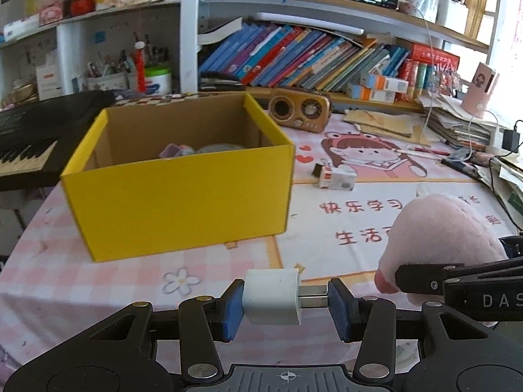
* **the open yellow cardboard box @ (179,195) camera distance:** 27 cm.
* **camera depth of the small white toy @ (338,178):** 44 cm.
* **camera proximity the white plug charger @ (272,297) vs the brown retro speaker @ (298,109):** The white plug charger.
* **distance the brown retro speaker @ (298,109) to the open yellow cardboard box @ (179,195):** 42 cm.
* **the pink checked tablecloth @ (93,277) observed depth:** 27 cm.
